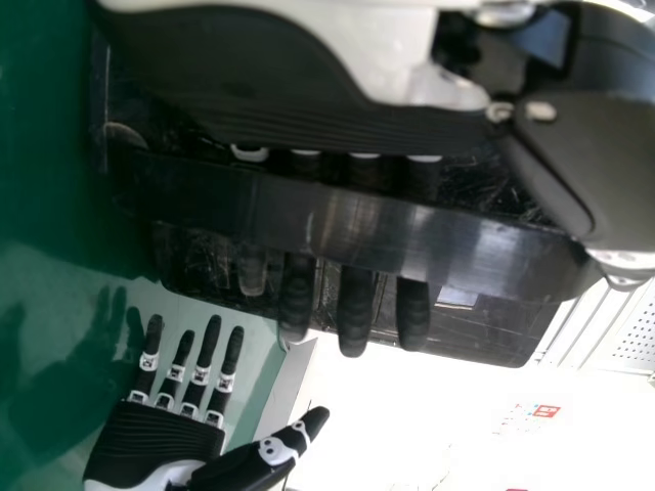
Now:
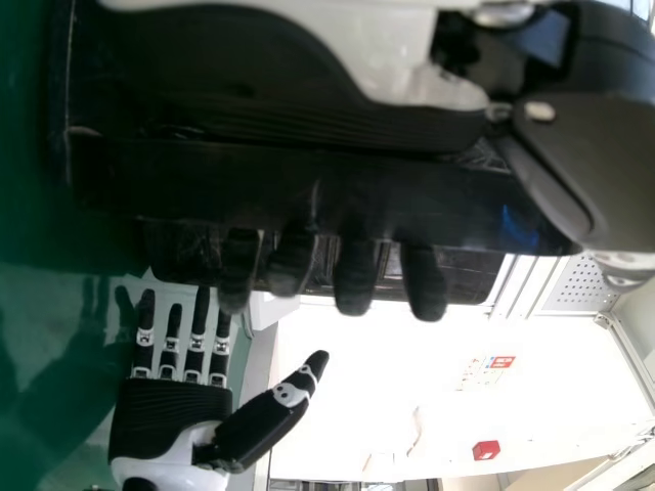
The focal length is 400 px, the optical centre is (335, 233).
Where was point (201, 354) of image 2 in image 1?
[202, 388]
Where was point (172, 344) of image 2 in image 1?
[176, 372]
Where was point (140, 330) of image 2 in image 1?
[144, 355]
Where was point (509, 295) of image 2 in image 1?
[561, 344]
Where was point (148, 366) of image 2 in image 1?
[147, 392]
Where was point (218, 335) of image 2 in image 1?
[223, 370]
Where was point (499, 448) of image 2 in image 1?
out of view
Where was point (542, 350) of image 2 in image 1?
[589, 404]
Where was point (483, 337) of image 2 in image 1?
[529, 383]
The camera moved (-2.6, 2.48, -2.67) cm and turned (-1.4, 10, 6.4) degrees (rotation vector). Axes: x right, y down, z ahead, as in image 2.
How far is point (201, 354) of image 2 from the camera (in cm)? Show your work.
In image 1: (202, 388)
Lens distortion: too large to triangulate
Depth ≈ 26.9 cm
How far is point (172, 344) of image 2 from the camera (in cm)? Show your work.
In image 1: (176, 372)
Lens distortion: too large to triangulate
Depth ≈ 27.2 cm
